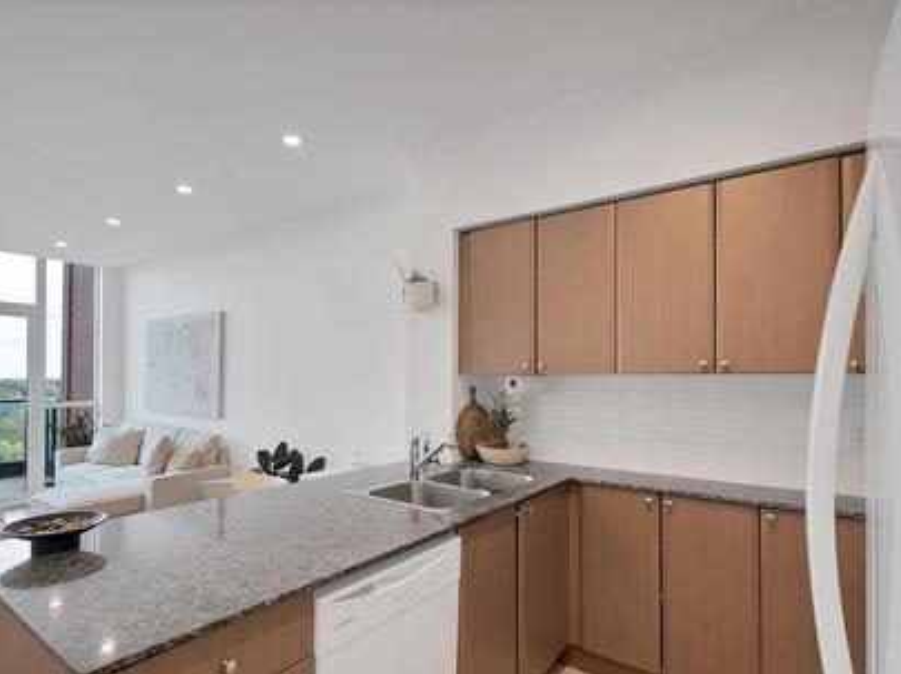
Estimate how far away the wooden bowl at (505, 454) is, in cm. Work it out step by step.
Endpoints: (478, 454), (528, 454)
Real span ≈ 27.8 cm
Span in the image = 528 − 478 = 50 px
Focal length ≈ 490 px
Depth = focal length × real span ÷ span in the image = 490 × 27.8 ÷ 50 = 272.4 cm
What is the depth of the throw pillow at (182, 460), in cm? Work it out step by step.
Endpoints: (167, 462), (200, 456)
Real span ≈ 30.9 cm
Span in the image = √((200 − 167)² + (462 − 456)²) = 34 px
Depth = focal length × real span ÷ span in the image = 490 × 30.9 ÷ 34 = 445.3 cm
